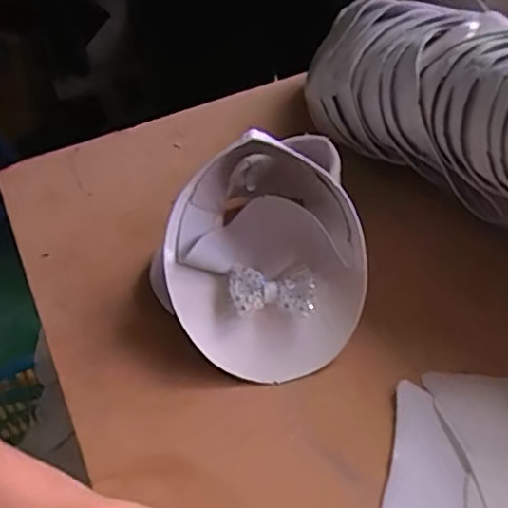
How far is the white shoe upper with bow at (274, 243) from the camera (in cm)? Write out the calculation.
Edge pixels: (258, 129), (258, 384)
Real size ≈ 17.3 cm
Size in the image = 384 − 129 = 255 px
Focal length ≈ 620 px
Depth = focal length × real size / size in the image = 620 × 17.3 / 255 = 42.1 cm
